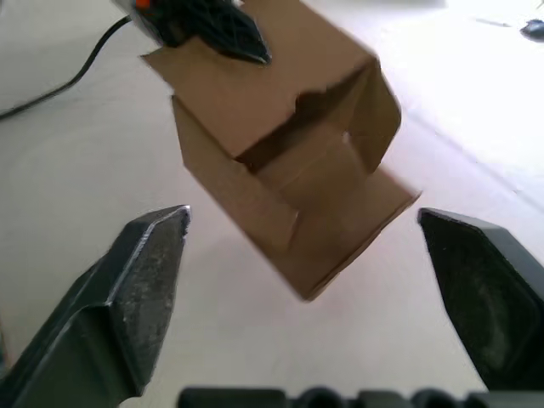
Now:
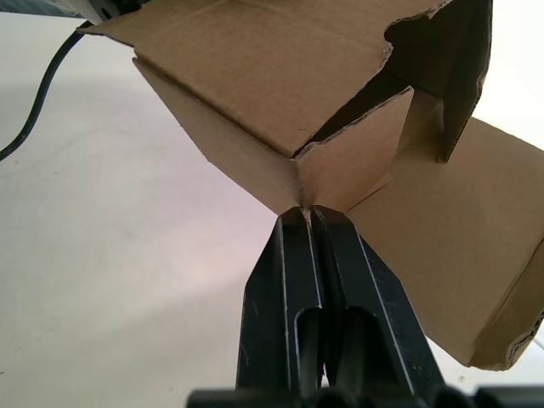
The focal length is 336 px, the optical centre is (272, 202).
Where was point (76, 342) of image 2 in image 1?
hidden
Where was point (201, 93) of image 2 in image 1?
moved
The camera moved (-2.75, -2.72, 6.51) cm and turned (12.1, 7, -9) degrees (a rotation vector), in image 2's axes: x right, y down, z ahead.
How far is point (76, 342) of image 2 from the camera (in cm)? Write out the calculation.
Match in image 1: hidden, so can't triangulate
Depth by eye ≈ 18.0 cm
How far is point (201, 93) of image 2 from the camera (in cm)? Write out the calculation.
Match in image 1: it moved, so can't triangulate
Depth by eye ≈ 8.8 cm
